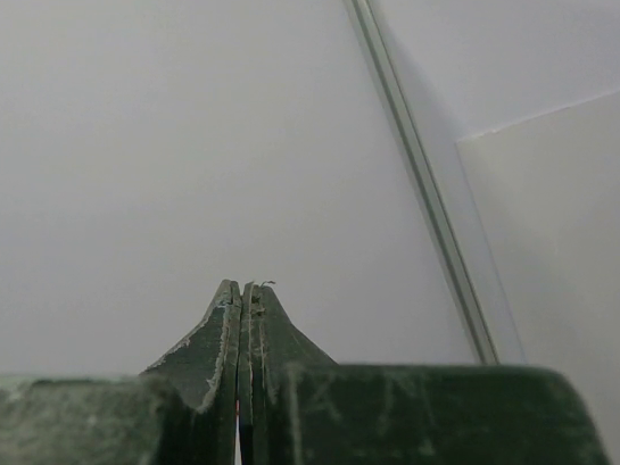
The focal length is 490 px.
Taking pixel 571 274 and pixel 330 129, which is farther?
pixel 571 274

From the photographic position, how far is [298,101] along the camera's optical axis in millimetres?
591

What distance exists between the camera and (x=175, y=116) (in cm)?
44.9

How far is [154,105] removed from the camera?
0.436 metres

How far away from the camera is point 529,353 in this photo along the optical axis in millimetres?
824

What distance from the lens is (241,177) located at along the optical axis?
1.621 ft

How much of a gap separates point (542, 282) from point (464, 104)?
29.2 cm

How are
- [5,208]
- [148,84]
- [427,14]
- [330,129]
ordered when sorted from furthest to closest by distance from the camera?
1. [427,14]
2. [330,129]
3. [148,84]
4. [5,208]

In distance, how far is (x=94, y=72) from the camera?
0.408 meters

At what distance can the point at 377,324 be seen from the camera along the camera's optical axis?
0.635 m

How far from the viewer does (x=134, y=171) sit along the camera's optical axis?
0.413m

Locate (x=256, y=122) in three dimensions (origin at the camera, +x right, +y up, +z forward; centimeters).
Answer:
(-5.9, 11.9, 52.7)

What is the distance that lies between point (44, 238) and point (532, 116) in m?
0.633

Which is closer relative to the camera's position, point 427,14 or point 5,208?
point 5,208

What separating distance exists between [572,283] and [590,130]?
0.729ft

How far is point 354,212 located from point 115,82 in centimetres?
33.7

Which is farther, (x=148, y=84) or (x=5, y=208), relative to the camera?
(x=148, y=84)

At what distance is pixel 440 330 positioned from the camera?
768 mm

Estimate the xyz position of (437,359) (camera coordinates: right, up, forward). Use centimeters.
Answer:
(18.4, -18.7, 74.4)

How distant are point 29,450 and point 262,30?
583 millimetres

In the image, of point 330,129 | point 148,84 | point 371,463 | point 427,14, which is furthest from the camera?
point 427,14

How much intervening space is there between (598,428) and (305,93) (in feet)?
2.241

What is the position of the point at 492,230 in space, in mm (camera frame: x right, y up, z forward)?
(278, 4, 791)
